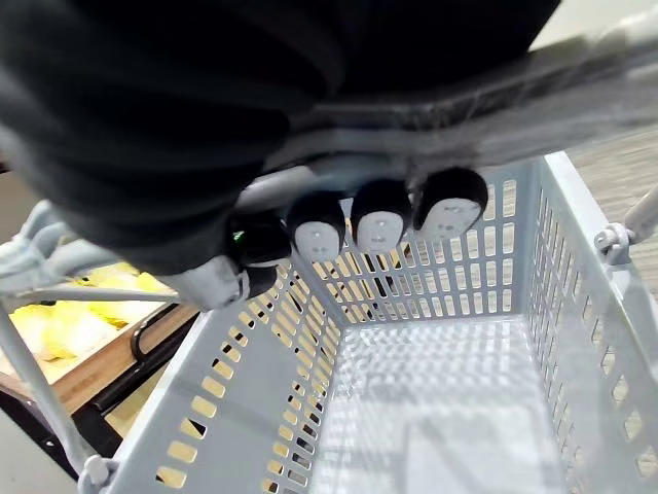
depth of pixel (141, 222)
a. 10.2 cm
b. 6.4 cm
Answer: b.
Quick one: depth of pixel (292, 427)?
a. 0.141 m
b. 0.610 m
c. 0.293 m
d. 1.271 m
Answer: c.
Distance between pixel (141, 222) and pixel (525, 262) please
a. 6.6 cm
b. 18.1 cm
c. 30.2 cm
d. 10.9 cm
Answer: c.
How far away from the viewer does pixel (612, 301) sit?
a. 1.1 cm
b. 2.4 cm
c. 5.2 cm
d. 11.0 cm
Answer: d.
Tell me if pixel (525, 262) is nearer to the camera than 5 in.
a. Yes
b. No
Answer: b.
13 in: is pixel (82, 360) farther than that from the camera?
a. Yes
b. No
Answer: a.
